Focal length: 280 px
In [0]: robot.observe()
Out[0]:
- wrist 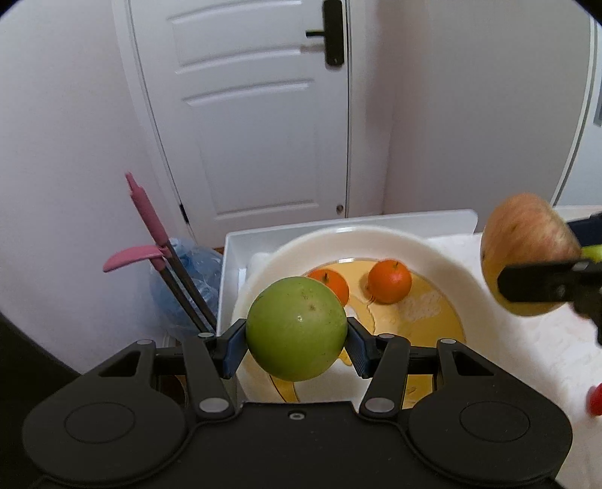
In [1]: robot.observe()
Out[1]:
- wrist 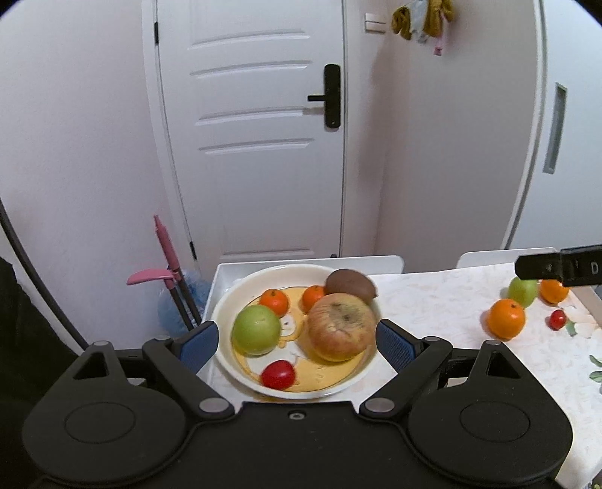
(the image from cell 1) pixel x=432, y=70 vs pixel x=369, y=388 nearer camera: pixel x=369, y=388
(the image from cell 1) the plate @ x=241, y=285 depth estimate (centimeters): 36.5
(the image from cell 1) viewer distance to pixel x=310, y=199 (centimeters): 129.3
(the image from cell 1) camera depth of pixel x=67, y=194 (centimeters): 53.7
